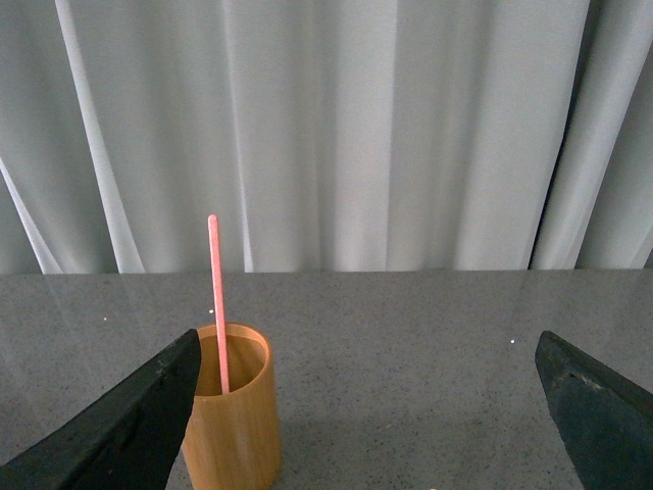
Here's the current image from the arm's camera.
Looking at this photo, would you say the holder at (233, 407) is nearer to the camera than the surface at (379, 444)? Yes or no? Yes.
The surface at (512, 178) from the holder at (233, 407), distance? (in meters) Just the number. 0.487
distance camera the surface at (320, 176)
(in meters) Just the number. 0.593
Distance from camera: which is greater, the surface at (94, 266) or the surface at (213, 228)? surface at (94, 266)
Could you check which is nearer to the camera, the surface at (102, 385) or the surface at (512, 178)? surface at (102, 385)
Camera-to-surface at (43, 305) range? (in meters) Just the number. 0.570
